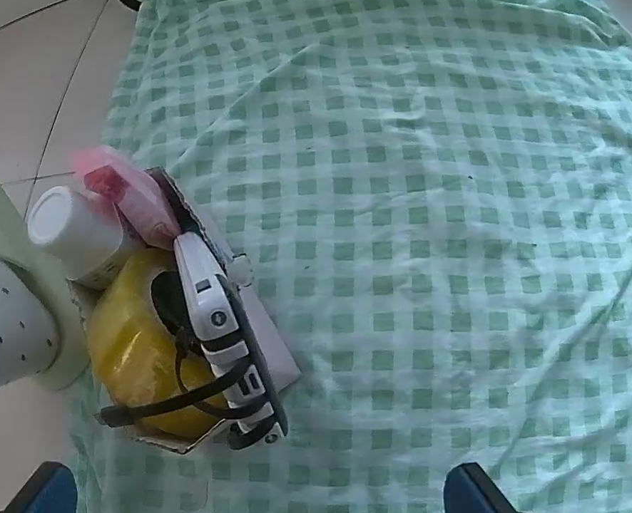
**What is the direct line distance between the point at 357,417 and the white bottle at 72,229?**
10.4 inches.

**What is the depth value of the point at 171,201?**
14.5 inches.

**how far is the point at 406,328 from the point at 406,484 in real life**
5.1 inches.

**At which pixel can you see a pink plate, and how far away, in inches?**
Not in this picture.

**Give the pixel coordinates of a yellow tape roll.**
143,343

